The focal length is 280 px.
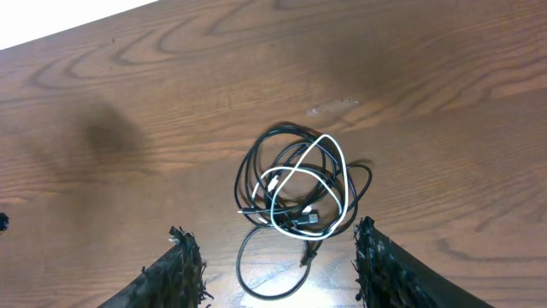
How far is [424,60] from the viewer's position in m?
0.436

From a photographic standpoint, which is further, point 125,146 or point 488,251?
point 125,146

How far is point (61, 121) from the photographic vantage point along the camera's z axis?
542 mm

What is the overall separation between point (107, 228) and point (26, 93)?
349 mm

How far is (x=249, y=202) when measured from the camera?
0.443 metres

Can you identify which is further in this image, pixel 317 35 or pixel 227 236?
pixel 317 35

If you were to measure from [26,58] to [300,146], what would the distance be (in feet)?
2.031

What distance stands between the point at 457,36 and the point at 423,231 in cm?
30.8

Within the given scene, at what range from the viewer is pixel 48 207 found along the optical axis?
1.674 feet

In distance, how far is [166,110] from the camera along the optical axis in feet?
1.650

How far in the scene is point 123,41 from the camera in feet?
1.804

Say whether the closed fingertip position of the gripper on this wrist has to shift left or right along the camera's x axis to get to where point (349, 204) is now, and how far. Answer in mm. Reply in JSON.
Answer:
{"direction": "right", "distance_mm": 119}

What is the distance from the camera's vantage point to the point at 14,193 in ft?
1.738

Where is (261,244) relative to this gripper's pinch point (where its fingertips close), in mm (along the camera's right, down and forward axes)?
(-14, 107, 335)

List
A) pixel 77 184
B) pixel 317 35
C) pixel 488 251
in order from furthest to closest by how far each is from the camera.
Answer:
pixel 77 184 → pixel 317 35 → pixel 488 251

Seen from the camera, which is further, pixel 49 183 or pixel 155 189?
pixel 49 183

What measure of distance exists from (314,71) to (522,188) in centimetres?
34.3

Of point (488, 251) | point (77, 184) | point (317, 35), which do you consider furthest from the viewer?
point (77, 184)

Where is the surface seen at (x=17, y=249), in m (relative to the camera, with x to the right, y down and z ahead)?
(-0.466, 0.177, 0.505)

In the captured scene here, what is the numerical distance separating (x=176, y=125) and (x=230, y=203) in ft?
0.563

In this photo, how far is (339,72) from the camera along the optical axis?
457mm

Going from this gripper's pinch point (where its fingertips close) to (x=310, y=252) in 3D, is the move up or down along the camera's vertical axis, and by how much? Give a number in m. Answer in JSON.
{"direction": "down", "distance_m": 0.114}

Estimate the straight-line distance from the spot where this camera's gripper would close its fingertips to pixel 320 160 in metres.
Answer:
0.352

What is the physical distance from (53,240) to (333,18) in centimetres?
63.6

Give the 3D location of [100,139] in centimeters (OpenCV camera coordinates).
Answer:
(-32.0, -2.6, 51.7)

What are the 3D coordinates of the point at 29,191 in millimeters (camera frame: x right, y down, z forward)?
(-461, 73, 524)

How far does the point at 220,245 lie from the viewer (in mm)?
441
